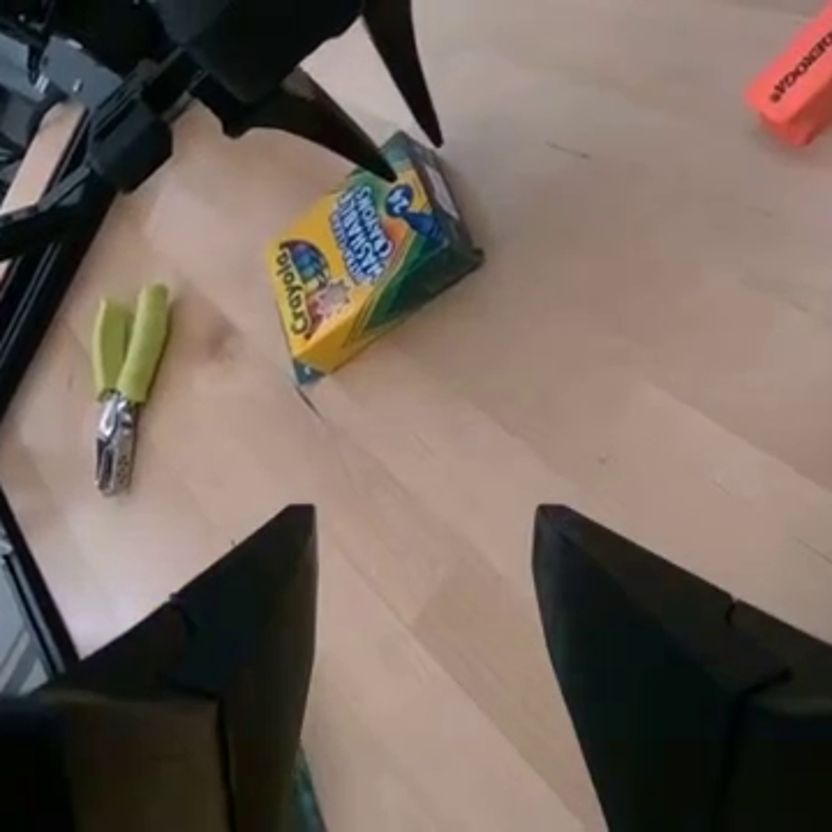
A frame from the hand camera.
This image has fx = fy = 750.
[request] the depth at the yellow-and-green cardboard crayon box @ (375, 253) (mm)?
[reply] 348
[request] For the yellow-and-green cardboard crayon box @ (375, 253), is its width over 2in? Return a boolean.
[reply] True
